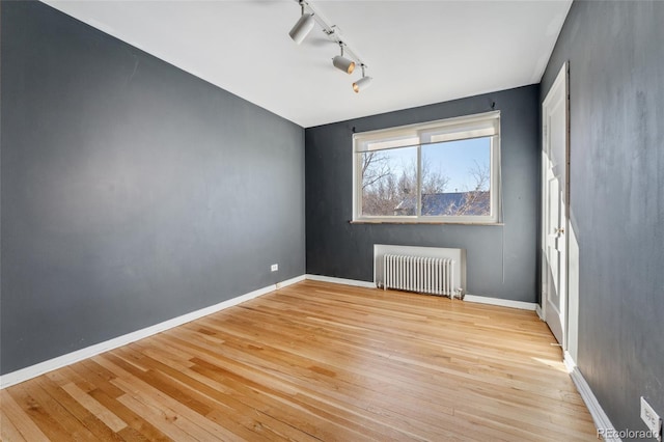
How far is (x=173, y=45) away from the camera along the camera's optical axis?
2.45m

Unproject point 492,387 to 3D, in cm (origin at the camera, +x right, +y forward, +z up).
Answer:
(104, 173, -108)

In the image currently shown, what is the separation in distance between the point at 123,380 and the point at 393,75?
3.64 m

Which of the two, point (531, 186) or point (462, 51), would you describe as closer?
point (462, 51)

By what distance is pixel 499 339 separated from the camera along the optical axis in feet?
7.91

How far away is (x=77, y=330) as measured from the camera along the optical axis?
2.09 metres

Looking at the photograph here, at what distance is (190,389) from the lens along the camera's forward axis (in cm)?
175

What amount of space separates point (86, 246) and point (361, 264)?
3293 millimetres

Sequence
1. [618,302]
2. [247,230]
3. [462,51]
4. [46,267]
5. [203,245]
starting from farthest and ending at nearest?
[247,230] > [203,245] > [462,51] > [46,267] > [618,302]

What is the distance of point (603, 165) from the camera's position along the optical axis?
143cm

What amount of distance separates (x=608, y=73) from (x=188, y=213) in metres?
3.44

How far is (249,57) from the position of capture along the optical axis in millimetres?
2635

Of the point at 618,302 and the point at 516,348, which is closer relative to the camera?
the point at 618,302

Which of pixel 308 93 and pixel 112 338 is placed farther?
pixel 308 93

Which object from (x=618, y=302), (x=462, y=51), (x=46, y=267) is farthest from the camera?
(x=462, y=51)

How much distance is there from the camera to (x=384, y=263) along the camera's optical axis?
158 inches

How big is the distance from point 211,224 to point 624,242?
339 cm

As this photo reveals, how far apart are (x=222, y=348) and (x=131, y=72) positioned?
262 cm

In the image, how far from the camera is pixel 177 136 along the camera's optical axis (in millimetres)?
2814

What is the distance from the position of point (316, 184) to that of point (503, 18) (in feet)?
10.5

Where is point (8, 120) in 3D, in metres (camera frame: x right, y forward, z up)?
(-2.18, 1.79, 0.67)

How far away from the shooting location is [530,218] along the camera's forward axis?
10.5ft

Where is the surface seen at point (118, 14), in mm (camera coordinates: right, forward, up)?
(-1656, 2062, 1608)
